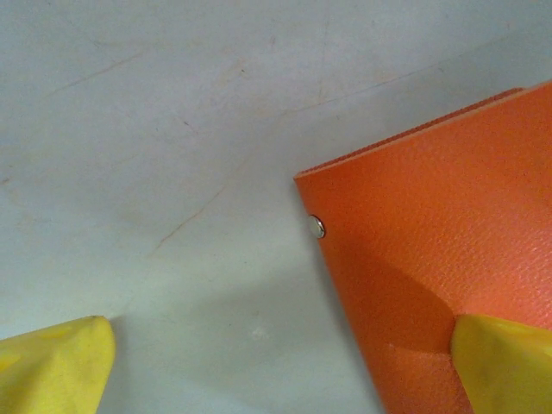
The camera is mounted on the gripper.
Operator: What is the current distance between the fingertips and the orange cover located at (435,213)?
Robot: 51 millimeters.
